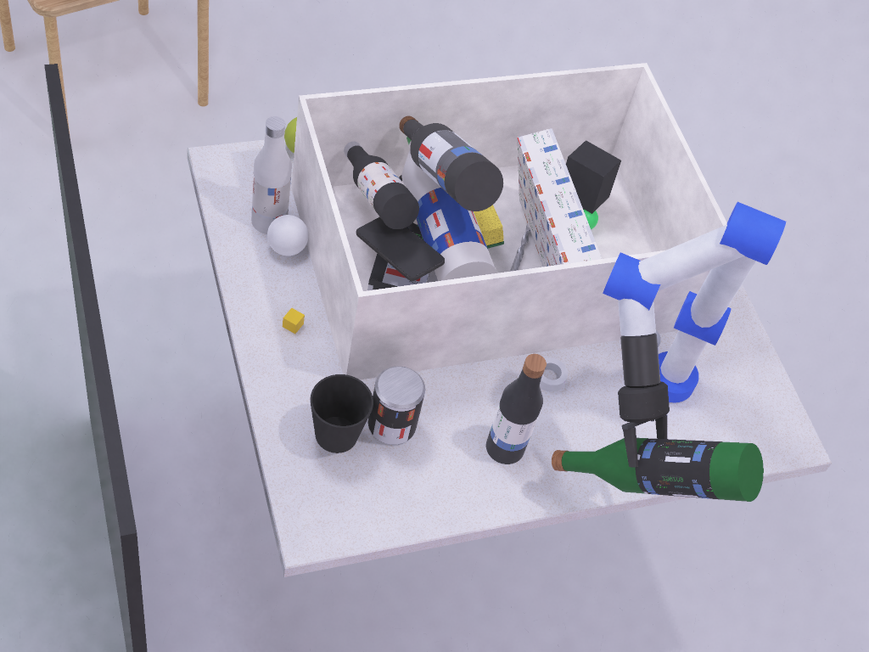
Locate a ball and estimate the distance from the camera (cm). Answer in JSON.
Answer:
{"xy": [288, 235], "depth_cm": 212.9}

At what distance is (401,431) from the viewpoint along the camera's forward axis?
196.6 cm

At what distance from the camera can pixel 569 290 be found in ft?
6.60

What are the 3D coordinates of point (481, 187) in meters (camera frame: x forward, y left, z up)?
(1.913, -0.068, 0.200)

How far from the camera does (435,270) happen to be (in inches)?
79.55

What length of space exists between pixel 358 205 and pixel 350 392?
422 mm

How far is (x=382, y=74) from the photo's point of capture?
3.67 meters

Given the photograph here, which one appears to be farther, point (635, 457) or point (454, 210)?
point (454, 210)

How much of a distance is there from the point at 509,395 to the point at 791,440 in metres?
0.51

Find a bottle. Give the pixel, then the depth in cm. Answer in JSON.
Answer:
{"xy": [271, 177], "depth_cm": 208.9}

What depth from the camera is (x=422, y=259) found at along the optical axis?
1990mm

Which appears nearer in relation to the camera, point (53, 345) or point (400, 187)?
point (400, 187)

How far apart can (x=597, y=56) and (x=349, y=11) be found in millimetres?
724

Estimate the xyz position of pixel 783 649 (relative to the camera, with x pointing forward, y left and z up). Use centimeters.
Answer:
(282.7, -74.3, -68.7)

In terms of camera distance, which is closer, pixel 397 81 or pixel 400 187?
pixel 400 187

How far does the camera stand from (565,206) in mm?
2064

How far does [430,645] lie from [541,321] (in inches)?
37.36

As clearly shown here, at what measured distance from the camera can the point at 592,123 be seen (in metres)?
2.33

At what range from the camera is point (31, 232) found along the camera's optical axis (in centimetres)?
318.7
